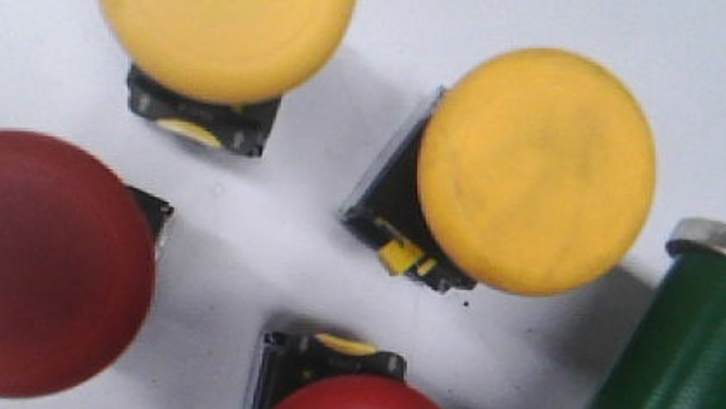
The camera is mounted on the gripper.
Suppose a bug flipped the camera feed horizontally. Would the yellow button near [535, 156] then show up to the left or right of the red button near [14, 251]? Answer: left
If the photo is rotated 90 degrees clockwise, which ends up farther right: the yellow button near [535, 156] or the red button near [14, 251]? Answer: the yellow button
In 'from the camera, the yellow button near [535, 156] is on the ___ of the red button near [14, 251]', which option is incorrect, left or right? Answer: left
